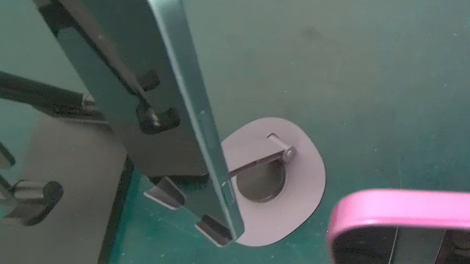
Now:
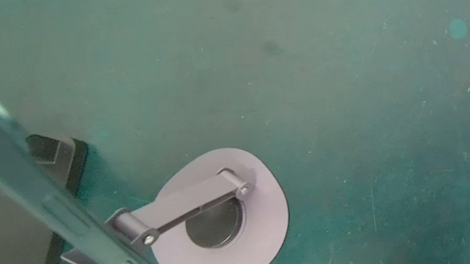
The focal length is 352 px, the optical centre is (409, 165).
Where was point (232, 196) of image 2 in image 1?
[279, 156]
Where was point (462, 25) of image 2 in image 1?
out of view
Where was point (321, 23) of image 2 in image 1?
[356, 13]
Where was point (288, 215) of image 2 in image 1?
[326, 177]
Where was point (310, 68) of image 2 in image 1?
[346, 52]
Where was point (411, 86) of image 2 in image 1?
[434, 71]
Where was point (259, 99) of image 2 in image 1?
[300, 76]
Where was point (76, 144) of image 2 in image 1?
hidden
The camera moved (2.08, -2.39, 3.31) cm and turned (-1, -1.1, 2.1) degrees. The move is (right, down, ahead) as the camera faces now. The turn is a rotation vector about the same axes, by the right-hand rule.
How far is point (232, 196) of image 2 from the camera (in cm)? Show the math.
Same point in image 1: (279, 156)
Lens distortion: small
Corrected for the turn = (279, 156) rotated by (1, 1.1, -2.1) degrees = (286, 155)
Shift in x = 286 − 232 = 54 px
Pixels from centre = 286 − 409 = -123 px
Depth = (focal length × move right − pixels from centre × move ahead) / shift = (352 × 2.08 − (-123) × 3.31) / 54 = (732.16 − (-407.13)) / 54 = 1139.29 / 54 = 21.1 cm
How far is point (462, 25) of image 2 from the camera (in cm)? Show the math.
Same point in image 1: out of view, so can't triangulate
Depth by eye ≈ 25.0 cm
